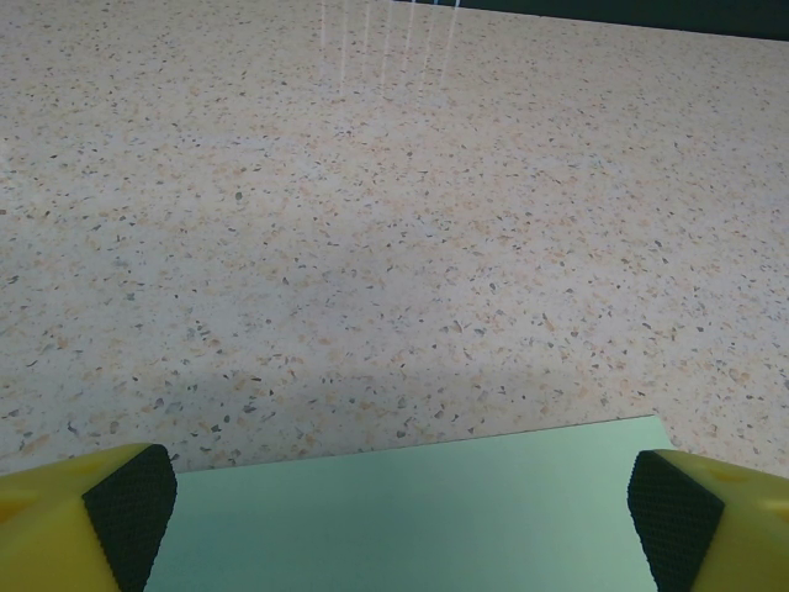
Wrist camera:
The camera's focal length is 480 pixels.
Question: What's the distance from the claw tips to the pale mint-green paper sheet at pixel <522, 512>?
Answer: 8.4 centimetres

